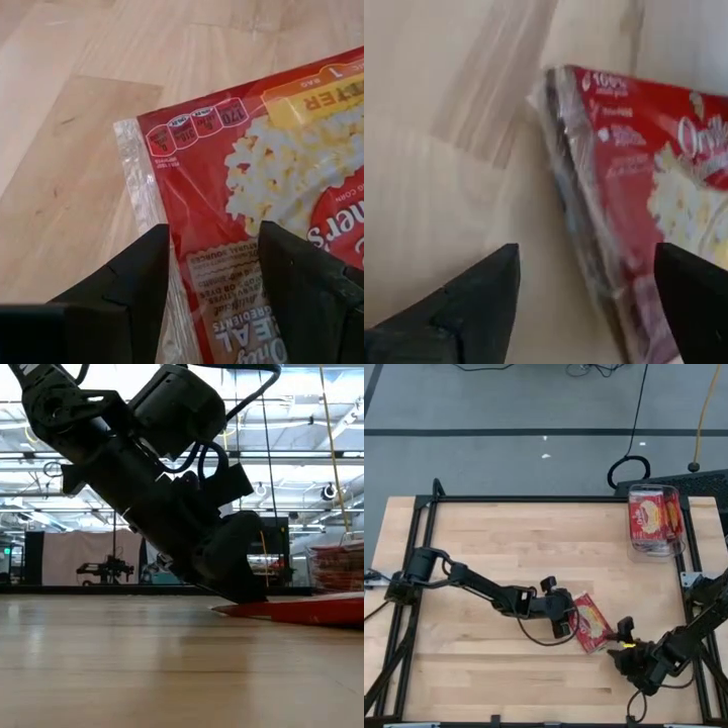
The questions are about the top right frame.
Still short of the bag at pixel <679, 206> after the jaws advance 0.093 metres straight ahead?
no
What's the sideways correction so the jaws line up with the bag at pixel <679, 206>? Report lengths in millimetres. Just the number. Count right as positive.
43
